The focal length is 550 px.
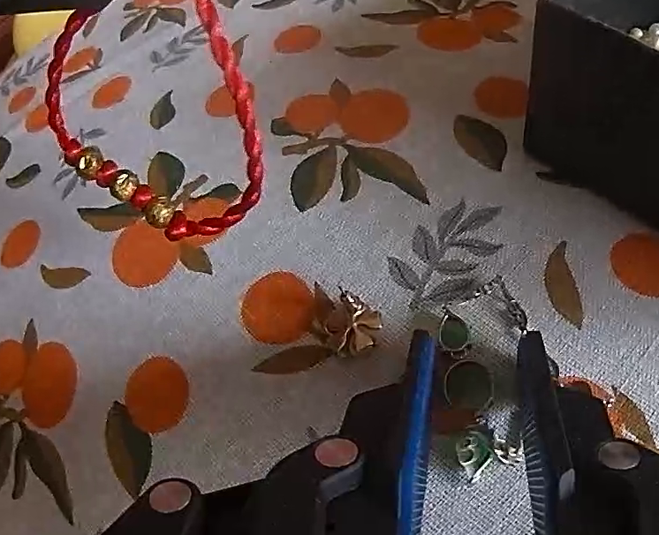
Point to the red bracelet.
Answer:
[162, 116]

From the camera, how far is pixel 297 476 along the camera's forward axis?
3.02 inches

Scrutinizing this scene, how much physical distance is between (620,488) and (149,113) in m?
0.206

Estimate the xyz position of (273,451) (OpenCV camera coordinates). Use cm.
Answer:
(-1.5, 4.5, 12.8)

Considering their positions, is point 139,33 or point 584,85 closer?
point 584,85

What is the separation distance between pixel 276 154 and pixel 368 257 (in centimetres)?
5.4

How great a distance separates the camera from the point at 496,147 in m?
0.163

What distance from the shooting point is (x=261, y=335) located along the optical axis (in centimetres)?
14.6

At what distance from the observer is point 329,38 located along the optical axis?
0.212 meters

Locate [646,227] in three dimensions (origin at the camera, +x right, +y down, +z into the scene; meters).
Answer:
(0.090, -0.011, 0.136)

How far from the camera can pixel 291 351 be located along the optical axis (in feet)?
0.463

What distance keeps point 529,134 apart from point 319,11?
0.409 feet

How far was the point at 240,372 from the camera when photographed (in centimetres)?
14.1

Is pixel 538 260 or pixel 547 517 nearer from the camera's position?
pixel 547 517

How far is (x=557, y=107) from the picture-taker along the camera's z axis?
13.2 centimetres

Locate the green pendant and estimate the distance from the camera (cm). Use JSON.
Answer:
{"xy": [467, 380], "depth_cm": 12.7}

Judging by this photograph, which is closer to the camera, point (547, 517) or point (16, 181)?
point (547, 517)

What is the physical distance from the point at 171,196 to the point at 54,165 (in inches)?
2.79

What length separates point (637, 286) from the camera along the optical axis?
128mm
